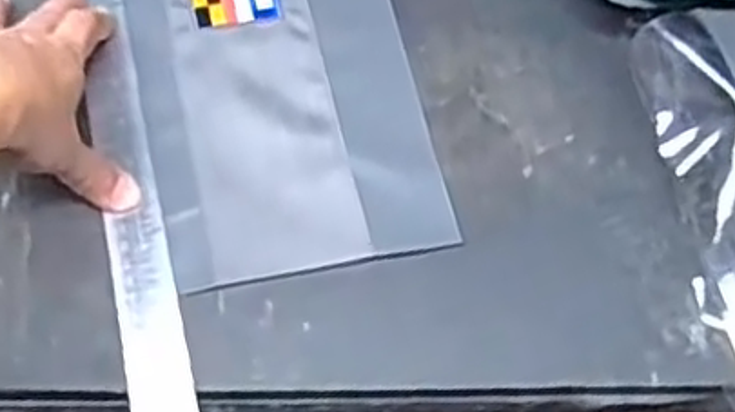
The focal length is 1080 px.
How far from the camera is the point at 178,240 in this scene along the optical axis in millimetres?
553

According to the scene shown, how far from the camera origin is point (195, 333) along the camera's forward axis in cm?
53.3

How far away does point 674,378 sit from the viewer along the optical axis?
545 mm

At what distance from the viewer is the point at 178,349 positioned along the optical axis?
0.527 meters

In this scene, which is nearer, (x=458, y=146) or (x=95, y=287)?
(x=95, y=287)

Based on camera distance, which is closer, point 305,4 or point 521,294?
point 521,294

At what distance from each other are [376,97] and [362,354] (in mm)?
149

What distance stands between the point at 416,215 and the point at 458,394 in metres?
0.095

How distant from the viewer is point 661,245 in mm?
580

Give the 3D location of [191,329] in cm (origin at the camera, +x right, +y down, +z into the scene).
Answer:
(-8.8, 6.1, 53.3)

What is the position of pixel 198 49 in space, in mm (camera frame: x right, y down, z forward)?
(-96, -89, 610)

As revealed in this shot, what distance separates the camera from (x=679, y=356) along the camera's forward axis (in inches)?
21.59

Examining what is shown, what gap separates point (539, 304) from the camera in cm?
55.6

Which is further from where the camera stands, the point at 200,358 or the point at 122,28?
the point at 122,28

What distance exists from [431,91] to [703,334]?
0.637 ft

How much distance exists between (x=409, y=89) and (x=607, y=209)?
0.415ft

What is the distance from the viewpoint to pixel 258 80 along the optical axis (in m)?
0.604

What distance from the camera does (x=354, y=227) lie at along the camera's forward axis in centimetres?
56.1

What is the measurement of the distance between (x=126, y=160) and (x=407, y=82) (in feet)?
0.533

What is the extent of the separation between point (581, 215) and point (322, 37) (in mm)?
176

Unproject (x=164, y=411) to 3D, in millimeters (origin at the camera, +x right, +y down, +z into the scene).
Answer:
(-97, 98, 509)
